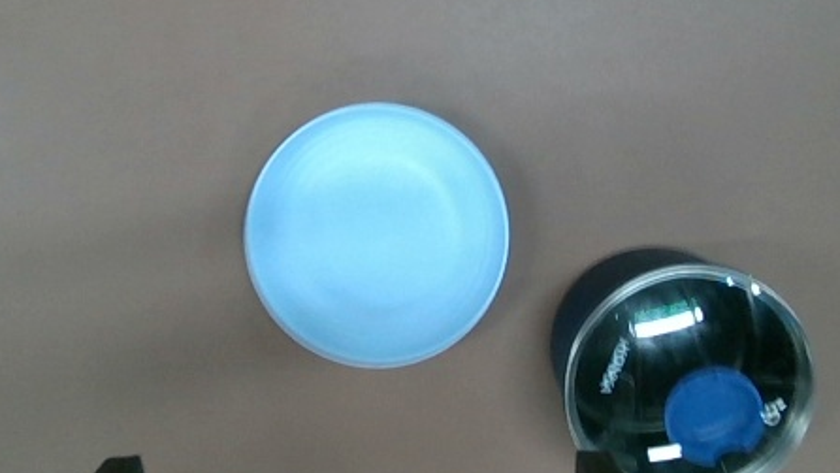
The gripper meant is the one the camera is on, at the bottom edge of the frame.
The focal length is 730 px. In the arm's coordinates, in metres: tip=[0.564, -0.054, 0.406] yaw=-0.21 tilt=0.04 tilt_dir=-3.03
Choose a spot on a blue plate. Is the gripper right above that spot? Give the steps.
Blue plate: pixel (377, 221)
Going straight down, the gripper lands at: (412, 209)
Error right in the picture: about -0.028 m
Error up in the picture: about -0.009 m
Picture right, in the arm's axes = (cos(yaw), sin(yaw)) = (cos(-0.21), sin(-0.21)) = (0.978, -0.208)
Picture up, in the arm's axes = (-sin(yaw), cos(yaw)) = (0.208, 0.978)
Move = error right * picture right + error up * picture up = -0.028 * (0.978, -0.208) + (-0.009) * (0.208, 0.978) = (-0.029, -0.003) m
New position = tip + move = (0.564, -0.054) + (-0.029, -0.003) = (0.535, -0.057) m
Distance to move = sqrt((-0.029)^2 + (-0.003)^2) = 0.029 m
Lined up (within 0.02 m)? 0.029 >= 0.02, so no
